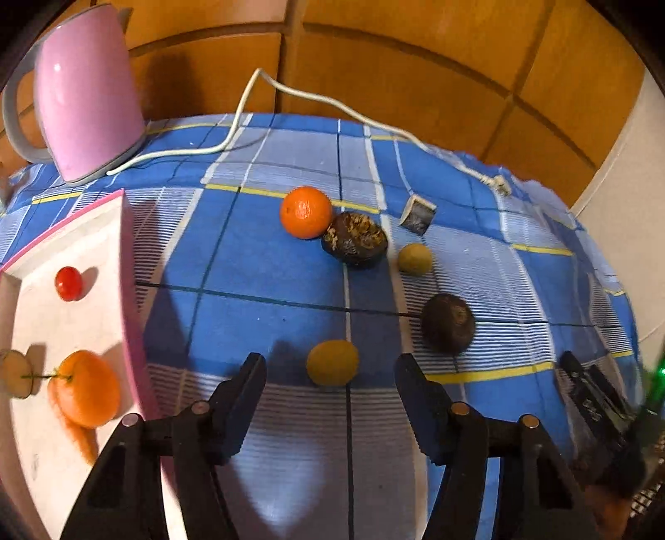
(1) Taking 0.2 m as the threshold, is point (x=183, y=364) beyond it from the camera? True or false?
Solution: False
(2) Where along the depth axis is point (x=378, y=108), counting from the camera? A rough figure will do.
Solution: Approx. 0.33 m
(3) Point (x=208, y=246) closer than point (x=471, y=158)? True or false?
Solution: True
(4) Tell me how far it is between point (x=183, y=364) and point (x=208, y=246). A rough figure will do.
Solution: Approx. 0.09 m
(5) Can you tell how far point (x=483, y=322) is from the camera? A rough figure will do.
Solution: Approx. 0.18 m
